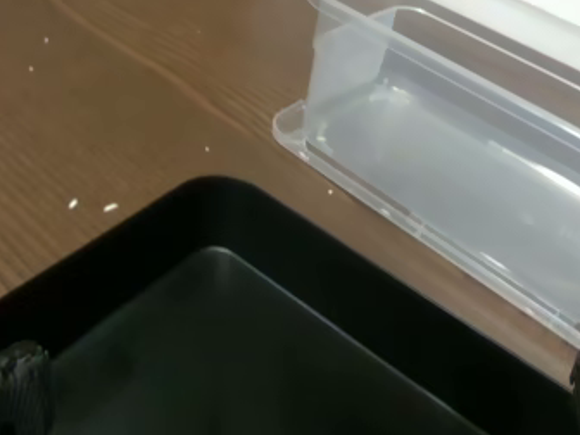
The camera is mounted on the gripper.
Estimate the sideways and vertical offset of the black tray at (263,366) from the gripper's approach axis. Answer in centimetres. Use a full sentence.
The in-plane displacement from the gripper axis to the black tray at (263,366) amounts to 2 cm to the left and 11 cm down.
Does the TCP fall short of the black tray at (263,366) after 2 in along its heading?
Yes.
